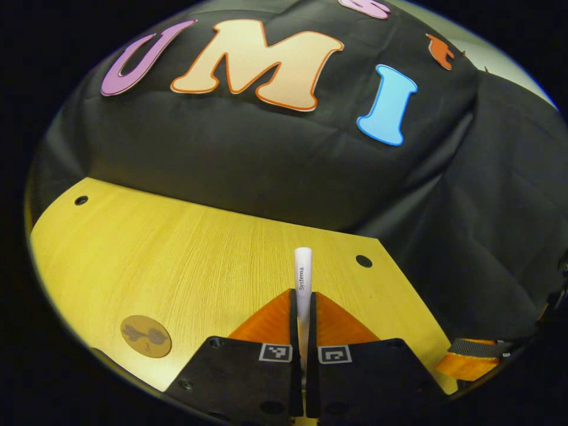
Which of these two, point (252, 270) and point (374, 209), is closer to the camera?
point (252, 270)

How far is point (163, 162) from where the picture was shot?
434 millimetres

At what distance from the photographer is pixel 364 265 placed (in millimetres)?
485

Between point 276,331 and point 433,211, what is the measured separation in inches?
31.62

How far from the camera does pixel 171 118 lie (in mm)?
363

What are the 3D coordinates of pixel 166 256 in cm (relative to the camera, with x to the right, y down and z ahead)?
(-24.9, 10.0, 33.3)

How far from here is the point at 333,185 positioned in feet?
1.823

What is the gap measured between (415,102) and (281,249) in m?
0.669

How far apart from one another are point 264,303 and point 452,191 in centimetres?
77.6

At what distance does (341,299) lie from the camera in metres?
0.345

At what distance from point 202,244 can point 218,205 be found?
0.585 ft

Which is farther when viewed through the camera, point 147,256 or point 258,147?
point 258,147

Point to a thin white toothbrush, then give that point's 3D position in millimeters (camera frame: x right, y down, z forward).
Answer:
[303, 278], at (13, 53, 127)

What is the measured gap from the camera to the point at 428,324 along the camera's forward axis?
0.282 metres

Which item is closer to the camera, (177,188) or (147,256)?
(147,256)

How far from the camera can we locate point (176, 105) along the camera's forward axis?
0.345 metres

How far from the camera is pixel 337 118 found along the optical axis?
16.85 inches

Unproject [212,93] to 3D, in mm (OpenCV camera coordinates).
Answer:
(-184, -323, 347)
